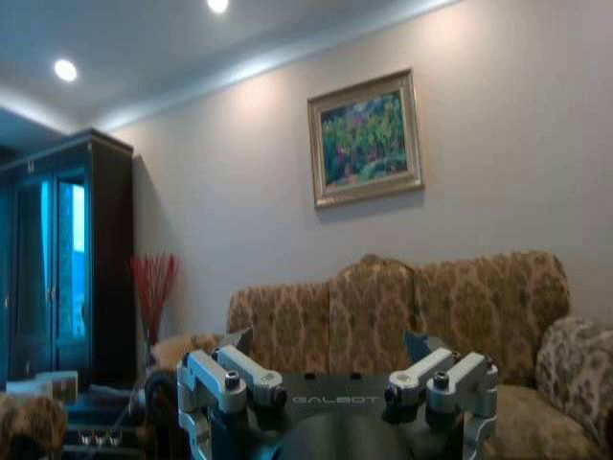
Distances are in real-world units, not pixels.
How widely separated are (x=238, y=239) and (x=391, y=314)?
132.2 centimetres

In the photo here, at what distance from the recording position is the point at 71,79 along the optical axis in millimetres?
2867

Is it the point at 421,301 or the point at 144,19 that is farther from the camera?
the point at 144,19

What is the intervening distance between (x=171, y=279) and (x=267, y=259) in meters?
0.914

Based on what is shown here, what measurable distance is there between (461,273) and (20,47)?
3.511 m

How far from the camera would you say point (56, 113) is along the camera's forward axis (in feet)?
10.257

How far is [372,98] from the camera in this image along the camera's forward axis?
2.270m

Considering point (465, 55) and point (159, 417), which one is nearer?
point (159, 417)

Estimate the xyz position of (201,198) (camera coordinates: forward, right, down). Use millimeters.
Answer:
(2721, -934, -240)

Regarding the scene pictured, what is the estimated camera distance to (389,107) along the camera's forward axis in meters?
2.225

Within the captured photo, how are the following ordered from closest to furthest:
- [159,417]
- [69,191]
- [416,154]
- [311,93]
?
1. [159,417]
2. [416,154]
3. [311,93]
4. [69,191]

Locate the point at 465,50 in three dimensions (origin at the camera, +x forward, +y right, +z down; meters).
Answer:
(2.110, 1.075, -0.947)

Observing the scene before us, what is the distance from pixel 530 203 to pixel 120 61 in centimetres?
328.8

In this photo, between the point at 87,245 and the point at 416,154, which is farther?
the point at 87,245

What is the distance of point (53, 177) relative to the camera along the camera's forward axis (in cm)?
281.6

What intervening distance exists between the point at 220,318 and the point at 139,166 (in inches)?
57.24

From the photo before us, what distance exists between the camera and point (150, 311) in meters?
2.574

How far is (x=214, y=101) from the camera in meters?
2.788

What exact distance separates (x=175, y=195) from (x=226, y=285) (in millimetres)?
827

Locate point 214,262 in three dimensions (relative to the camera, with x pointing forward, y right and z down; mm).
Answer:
(2616, -793, 167)

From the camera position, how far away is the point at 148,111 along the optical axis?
3.051 metres

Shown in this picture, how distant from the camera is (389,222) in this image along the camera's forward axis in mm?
2185

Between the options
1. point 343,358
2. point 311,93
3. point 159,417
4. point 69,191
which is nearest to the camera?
point 159,417
